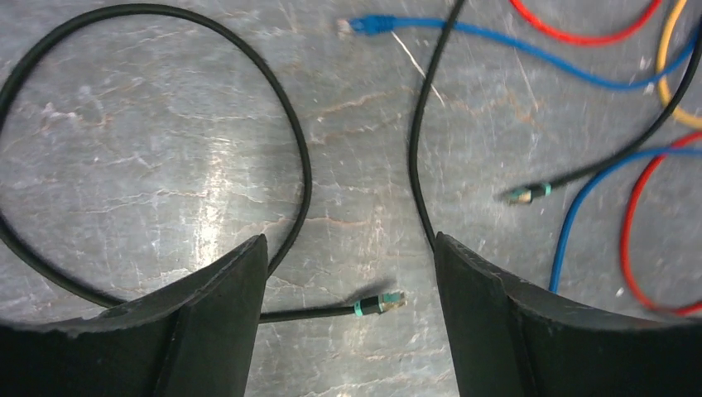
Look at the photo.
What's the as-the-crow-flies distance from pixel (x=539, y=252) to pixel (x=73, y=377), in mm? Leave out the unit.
358
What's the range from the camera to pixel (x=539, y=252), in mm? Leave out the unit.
337
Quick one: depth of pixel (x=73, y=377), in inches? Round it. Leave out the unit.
2
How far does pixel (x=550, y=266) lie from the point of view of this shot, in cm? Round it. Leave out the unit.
34
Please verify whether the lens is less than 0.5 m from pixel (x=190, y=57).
Yes.
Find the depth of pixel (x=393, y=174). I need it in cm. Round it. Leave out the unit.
29
